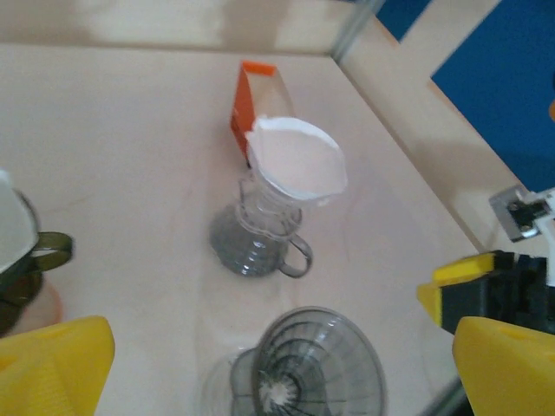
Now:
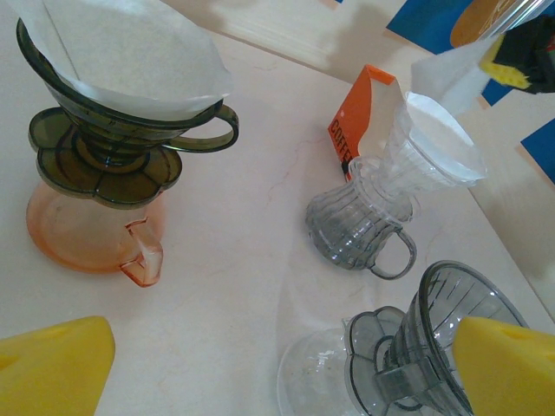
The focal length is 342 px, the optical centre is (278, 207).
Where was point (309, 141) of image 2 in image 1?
[209, 147]
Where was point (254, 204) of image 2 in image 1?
[157, 242]
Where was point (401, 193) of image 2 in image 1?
[280, 211]
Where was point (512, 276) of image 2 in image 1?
[435, 214]
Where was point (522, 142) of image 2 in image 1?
[432, 78]
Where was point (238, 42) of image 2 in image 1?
[113, 53]
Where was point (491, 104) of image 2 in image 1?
[398, 40]
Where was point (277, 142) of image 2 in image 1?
[173, 162]
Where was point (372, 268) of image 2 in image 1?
[281, 268]
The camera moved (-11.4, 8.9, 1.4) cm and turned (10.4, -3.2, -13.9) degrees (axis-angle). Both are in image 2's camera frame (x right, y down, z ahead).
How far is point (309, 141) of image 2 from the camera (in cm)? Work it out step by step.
In image 1: (209, 147)
Lens distortion: small
With the camera's turn undone = (209, 147) rotated by (-10.4, 3.2, 13.9) degrees = (238, 197)
Shift in x = 238 - 309 = -71 px
Pixels from centre = 238 - 278 = -40 px
Depth = (focal length * move right - pixels from centre * move ahead) / shift = (342 * (-11.4) - (-40) * 1.4) / (-71) = (-3898.8 - (-56)) / (-71) = -3842.8 / (-71) = 54.1 cm
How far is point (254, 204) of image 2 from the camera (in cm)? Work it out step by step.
In image 1: (157, 242)
Lens distortion: small
With the camera's turn undone = (157, 242) rotated by (-10.4, 3.2, 13.9) degrees = (163, 276)
Shift in x = 163 - 254 = -91 px
Pixels from centre = 163 - 278 = -115 px
Depth = (focal length * move right - pixels from centre * move ahead) / shift = (342 * (-11.4) - (-115) * 1.4) / (-91) = (-3898.8 - (-161)) / (-91) = -3737.8 / (-91) = 41.1 cm
